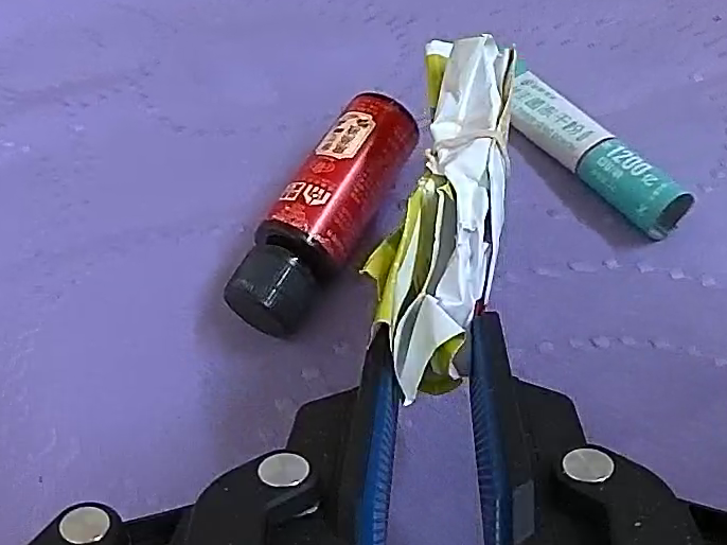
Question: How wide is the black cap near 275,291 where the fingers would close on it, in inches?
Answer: 0.8 inches

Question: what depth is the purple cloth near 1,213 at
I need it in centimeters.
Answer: 18.3 centimeters

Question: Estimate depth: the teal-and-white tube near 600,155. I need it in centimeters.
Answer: 18.1 centimeters

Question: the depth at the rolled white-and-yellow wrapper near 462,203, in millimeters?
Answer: 125 millimeters

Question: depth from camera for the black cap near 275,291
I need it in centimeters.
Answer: 14.8 centimeters

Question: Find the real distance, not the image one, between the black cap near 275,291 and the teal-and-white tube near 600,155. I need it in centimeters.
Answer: 9.7 centimeters

